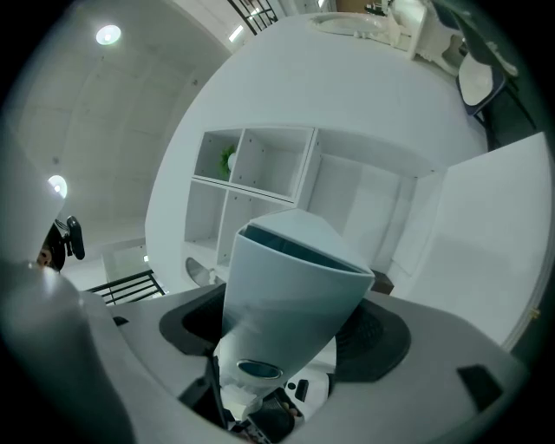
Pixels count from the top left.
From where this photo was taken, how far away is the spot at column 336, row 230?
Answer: ~61.8 centimeters
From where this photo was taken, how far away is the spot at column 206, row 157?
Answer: ~66.1 centimeters
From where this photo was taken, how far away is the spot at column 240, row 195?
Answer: ~62.7 centimeters
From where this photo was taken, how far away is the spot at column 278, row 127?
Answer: ~43.5 centimeters
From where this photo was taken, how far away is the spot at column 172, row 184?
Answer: ~115.9 centimeters
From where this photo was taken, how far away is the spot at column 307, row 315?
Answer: ~6.3 centimeters
